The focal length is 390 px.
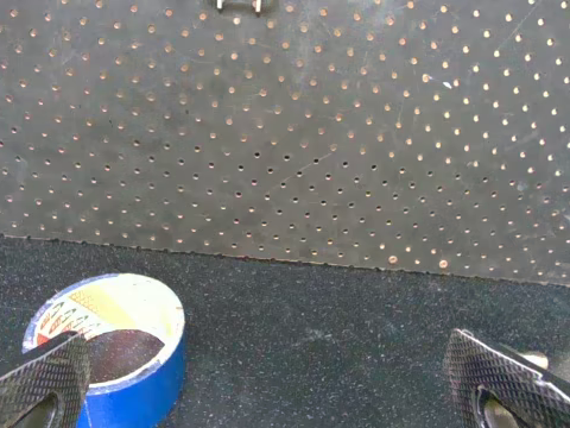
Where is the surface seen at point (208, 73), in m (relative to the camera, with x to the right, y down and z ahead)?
(-0.061, -0.112, 0.307)

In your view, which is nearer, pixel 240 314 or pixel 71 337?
pixel 71 337

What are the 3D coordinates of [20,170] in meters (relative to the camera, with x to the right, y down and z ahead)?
(-0.237, -0.039, 0.337)

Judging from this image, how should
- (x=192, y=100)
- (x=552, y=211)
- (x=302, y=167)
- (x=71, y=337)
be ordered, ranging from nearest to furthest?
(x=71, y=337) → (x=192, y=100) → (x=302, y=167) → (x=552, y=211)

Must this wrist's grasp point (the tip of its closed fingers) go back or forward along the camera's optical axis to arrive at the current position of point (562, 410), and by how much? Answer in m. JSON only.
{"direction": "back", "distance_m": 0.034}

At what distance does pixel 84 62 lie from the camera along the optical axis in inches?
11.81

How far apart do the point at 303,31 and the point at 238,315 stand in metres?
0.227

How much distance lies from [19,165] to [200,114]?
171 mm

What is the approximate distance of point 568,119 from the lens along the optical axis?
0.335 meters

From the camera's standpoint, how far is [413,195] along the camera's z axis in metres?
0.357

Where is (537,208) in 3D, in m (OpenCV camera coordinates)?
(0.234, -0.005, 0.369)

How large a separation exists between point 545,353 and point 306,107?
280mm

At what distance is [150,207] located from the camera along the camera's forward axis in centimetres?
35.5

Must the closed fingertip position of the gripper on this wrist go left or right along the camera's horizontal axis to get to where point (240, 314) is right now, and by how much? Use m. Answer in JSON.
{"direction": "left", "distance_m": 0.033}

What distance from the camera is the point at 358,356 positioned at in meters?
0.294

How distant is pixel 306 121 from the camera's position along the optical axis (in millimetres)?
326

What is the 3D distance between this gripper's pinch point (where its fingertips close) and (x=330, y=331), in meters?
0.227

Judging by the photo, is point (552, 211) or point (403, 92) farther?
point (552, 211)

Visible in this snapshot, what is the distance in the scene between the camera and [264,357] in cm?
28.2

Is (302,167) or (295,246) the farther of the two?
(295,246)

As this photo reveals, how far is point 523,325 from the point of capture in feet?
1.147

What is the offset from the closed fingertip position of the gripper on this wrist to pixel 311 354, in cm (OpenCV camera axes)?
(2.4, 7.3, 19.0)

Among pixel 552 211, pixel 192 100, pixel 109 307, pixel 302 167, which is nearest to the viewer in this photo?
pixel 109 307

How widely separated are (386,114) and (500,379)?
27.5 cm

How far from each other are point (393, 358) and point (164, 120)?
0.865 ft

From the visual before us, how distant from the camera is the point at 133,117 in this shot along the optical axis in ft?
1.049

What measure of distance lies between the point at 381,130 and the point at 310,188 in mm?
78
